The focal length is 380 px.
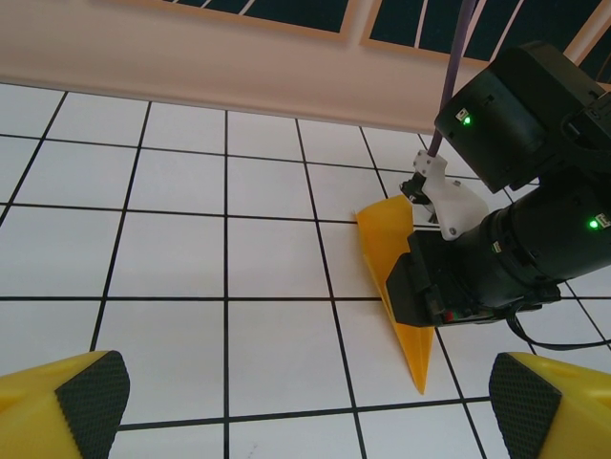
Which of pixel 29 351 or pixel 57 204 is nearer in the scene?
pixel 29 351

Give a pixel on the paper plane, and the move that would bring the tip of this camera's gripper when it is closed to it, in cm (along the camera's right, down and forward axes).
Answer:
(387,234), offset (8.7, -3.1, 30.5)

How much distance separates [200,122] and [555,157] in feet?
1.359

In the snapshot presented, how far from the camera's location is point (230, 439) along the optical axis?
265 mm

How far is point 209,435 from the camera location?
263 mm

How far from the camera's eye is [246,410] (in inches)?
10.98

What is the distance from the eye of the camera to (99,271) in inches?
12.84

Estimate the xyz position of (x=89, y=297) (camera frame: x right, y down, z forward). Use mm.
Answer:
(-176, 54, 308)

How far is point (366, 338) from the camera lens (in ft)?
1.117

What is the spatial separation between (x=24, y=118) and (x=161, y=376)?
1.151 ft

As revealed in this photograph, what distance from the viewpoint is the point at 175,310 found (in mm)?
318

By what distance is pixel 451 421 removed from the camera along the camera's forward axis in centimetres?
30.8

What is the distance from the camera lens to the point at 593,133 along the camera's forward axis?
0.578 feet

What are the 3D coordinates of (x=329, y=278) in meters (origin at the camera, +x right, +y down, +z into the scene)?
(0.026, 0.047, 0.375)

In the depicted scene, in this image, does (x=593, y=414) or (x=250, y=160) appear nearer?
(x=593, y=414)

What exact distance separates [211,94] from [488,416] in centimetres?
50.7

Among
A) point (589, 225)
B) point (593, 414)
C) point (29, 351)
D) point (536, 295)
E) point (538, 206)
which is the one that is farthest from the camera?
point (29, 351)

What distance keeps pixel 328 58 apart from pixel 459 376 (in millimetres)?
431
